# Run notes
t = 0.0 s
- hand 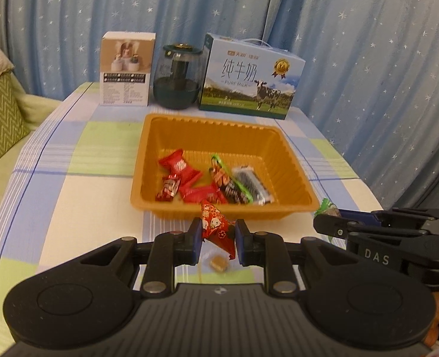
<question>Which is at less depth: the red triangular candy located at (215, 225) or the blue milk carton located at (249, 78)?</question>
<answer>the red triangular candy</answer>
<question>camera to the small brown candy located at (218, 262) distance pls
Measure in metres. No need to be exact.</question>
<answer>0.28 meters</answer>
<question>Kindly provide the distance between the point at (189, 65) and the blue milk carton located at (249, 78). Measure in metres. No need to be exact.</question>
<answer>0.17 meters</answer>
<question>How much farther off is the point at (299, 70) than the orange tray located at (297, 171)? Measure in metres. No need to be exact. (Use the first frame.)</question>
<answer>0.19 meters</answer>
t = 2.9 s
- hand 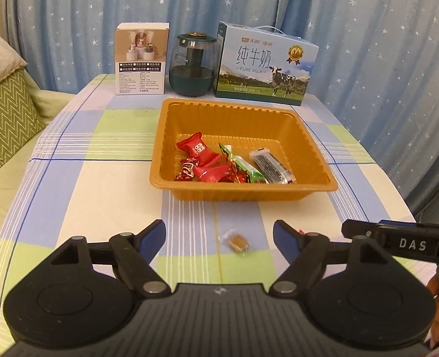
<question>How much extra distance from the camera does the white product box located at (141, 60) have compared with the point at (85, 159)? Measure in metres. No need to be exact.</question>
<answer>0.13 meters</answer>
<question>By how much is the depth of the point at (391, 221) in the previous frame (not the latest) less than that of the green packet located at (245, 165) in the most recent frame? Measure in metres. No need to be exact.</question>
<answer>0.19 meters</answer>
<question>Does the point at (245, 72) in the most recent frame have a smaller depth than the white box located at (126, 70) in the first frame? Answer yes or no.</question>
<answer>no</answer>
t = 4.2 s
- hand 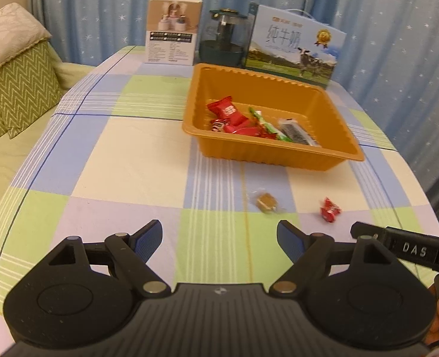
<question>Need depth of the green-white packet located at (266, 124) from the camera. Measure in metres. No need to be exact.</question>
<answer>0.35 meters</answer>
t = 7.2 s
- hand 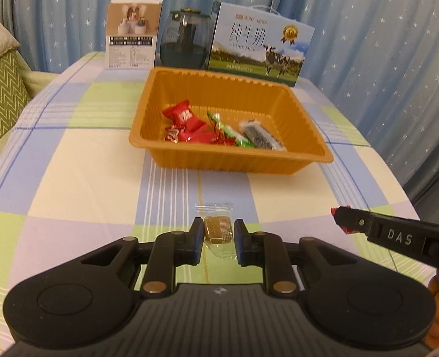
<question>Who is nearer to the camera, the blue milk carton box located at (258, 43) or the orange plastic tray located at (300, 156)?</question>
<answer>the orange plastic tray</answer>
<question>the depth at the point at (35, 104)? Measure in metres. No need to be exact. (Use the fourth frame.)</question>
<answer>0.33 meters</answer>
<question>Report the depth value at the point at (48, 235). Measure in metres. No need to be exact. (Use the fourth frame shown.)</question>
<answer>0.19 meters</answer>
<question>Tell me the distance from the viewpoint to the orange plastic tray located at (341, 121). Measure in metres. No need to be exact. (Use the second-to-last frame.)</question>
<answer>0.35 meters</answer>
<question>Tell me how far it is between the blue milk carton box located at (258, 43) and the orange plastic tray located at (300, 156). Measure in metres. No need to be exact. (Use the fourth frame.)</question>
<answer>0.40 meters</answer>
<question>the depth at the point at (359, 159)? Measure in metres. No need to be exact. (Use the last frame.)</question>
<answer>0.43 meters</answer>
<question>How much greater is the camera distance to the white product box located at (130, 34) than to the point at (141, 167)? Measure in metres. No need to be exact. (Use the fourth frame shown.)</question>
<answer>0.14 meters</answer>
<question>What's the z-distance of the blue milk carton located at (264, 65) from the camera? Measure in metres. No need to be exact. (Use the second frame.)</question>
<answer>0.54 meters</answer>
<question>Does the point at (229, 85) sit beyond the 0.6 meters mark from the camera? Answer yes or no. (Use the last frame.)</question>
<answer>no</answer>
